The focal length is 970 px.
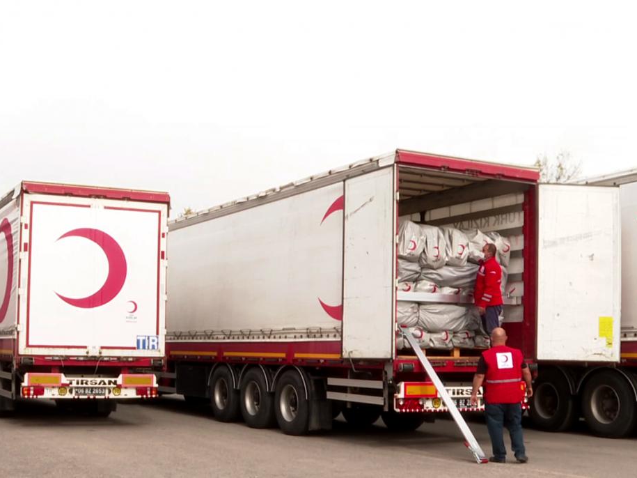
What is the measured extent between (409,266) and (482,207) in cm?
190

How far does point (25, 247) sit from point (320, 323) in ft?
14.8

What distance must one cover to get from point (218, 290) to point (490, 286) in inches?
223

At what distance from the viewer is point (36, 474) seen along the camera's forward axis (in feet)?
31.4

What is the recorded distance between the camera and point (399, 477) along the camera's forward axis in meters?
9.56

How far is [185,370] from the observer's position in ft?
59.8

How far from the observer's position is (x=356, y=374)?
500 inches

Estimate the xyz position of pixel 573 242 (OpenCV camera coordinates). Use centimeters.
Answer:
(344, 5, 1288)

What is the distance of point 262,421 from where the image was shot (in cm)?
1472

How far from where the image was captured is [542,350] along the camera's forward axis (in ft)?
41.9

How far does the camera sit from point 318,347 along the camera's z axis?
1310 cm

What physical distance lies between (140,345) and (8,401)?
257 centimetres

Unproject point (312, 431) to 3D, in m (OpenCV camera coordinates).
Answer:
(-0.08, 2.83, 14.19)

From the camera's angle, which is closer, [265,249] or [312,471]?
[312,471]

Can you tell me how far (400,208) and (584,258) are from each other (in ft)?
11.3

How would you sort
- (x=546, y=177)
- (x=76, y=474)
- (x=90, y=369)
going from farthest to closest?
1. (x=546, y=177)
2. (x=90, y=369)
3. (x=76, y=474)

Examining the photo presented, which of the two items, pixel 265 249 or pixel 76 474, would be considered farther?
pixel 265 249

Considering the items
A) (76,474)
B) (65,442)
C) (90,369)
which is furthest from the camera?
(90,369)

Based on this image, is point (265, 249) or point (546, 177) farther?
point (546, 177)

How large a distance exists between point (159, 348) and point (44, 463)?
4.51 m

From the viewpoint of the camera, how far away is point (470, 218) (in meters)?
14.2

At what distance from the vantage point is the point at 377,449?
1225cm

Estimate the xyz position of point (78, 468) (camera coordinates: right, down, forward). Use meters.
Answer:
(-2.46, 2.35, 10.01)
